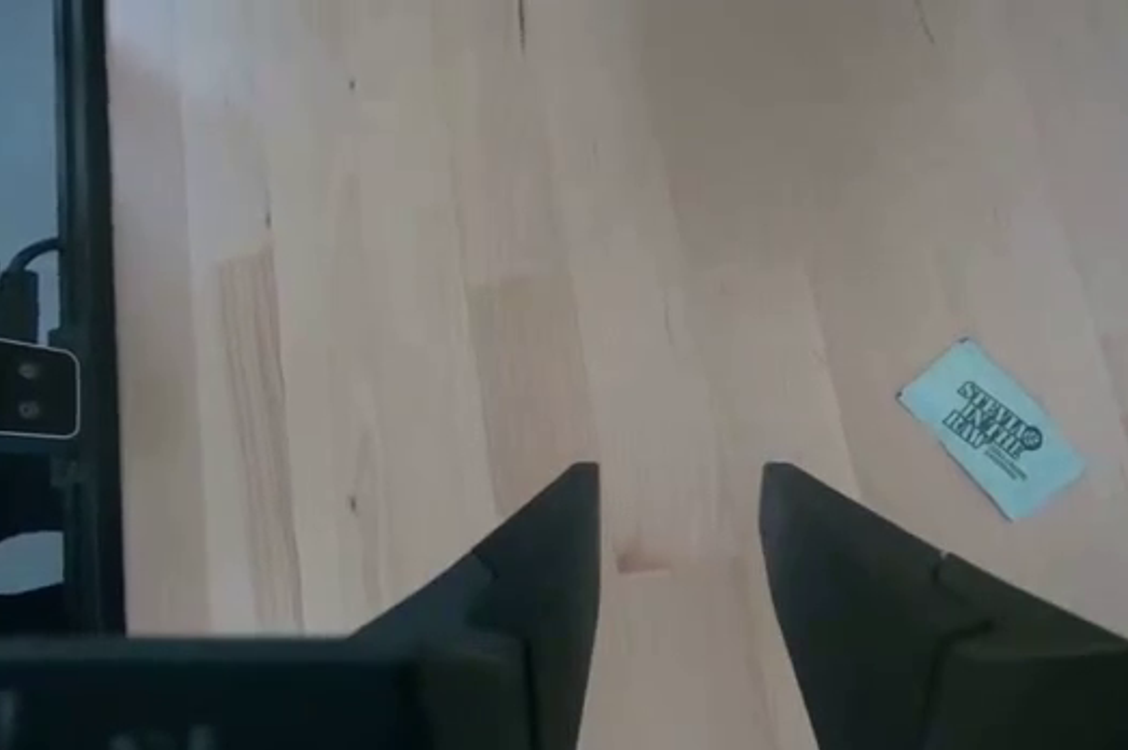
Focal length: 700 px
**The flat packet length?**
0.061 metres.

**Would the flat packet go between two walls 0.01 metres apart? (Y/N)**
N.

